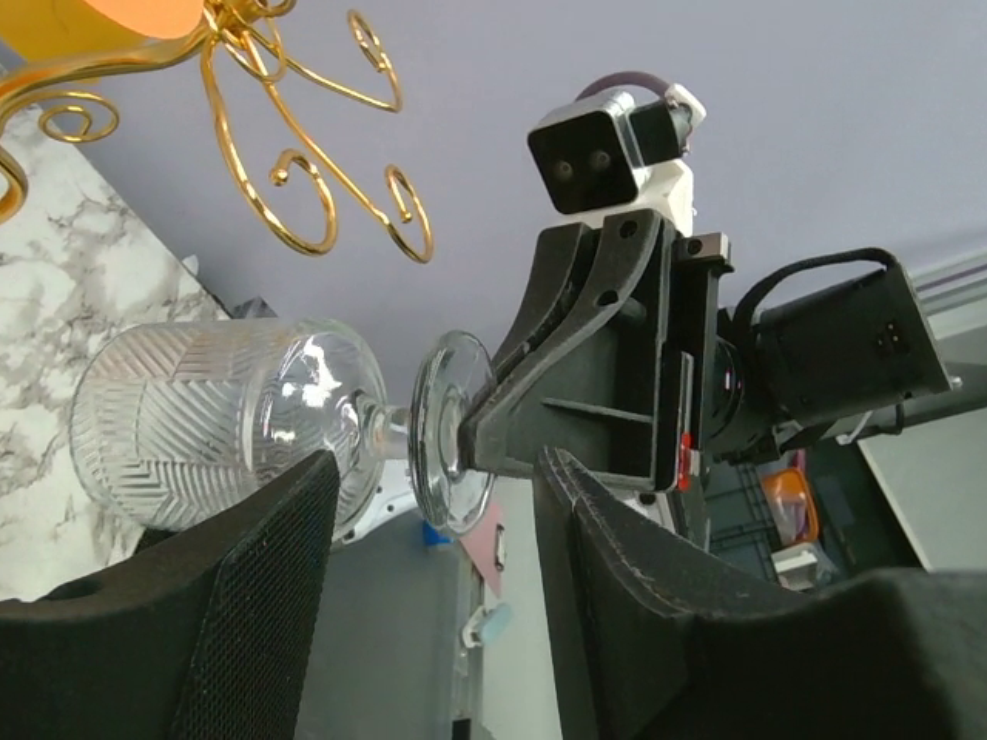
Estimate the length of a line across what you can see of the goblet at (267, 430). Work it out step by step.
Actual size ≈ 11.1 cm
Opposite edges: (71, 430), (458, 430)
Size in pixels = 458 - 71 = 387 px
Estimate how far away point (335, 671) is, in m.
0.682
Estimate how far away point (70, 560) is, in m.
0.465
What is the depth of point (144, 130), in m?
0.634
